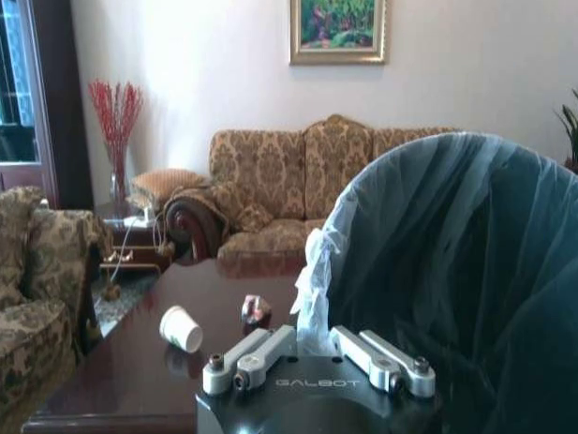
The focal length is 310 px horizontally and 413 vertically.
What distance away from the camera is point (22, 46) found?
2.188 metres

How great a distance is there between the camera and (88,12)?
251.5cm

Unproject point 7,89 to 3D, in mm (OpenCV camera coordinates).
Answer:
(-2066, -699, 2251)

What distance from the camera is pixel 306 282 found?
170 millimetres

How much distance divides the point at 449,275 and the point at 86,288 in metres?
1.522

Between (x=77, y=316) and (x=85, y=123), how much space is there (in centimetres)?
183.4

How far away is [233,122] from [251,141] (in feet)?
1.159

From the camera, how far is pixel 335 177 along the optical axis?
2350 millimetres

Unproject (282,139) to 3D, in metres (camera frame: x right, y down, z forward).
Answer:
(-0.054, -0.455, 2.373)

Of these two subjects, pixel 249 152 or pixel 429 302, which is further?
pixel 249 152

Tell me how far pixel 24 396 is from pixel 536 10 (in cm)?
367.9

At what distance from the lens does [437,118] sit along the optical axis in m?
2.583

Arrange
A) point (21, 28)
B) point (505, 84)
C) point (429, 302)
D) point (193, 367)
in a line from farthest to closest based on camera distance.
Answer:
point (505, 84), point (21, 28), point (193, 367), point (429, 302)

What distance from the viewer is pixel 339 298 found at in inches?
8.26

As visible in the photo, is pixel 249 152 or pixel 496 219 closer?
pixel 496 219

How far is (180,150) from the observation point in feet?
8.715

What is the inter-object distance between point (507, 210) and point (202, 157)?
2.627 metres

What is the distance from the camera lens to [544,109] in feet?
8.443

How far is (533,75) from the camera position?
253.8 centimetres

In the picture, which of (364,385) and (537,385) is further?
(537,385)

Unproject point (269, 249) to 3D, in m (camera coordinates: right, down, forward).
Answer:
(-0.119, 0.143, 1.797)

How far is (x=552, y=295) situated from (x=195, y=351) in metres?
0.758

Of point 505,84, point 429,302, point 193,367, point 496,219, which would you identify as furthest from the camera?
point 505,84
